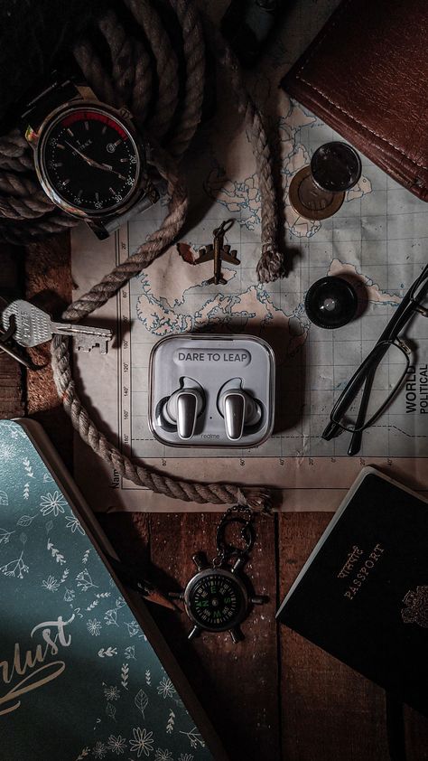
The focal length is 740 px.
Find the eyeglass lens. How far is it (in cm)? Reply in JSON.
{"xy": [378, 387], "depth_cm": 38.1}
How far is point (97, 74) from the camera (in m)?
0.332
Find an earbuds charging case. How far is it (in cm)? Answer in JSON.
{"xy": [211, 390], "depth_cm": 36.6}
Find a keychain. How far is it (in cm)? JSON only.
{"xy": [221, 581], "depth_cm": 37.9}
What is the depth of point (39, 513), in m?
0.369
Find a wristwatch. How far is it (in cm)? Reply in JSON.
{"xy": [87, 155], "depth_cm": 33.2}
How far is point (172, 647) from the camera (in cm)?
38.8
